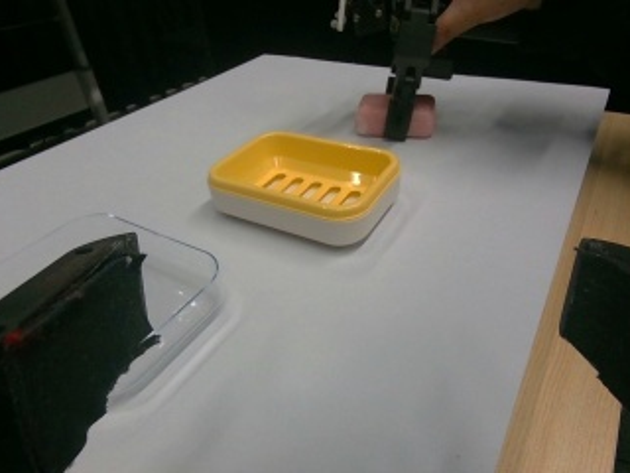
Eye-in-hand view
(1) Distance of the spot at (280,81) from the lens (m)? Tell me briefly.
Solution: It's 0.595 metres away.
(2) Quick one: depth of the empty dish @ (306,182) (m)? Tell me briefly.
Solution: Looks like 0.351 metres.
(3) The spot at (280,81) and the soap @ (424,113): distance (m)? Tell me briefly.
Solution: About 0.258 metres, straight-line.
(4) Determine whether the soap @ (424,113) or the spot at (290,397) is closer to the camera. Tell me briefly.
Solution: The spot at (290,397) is closer to the camera.
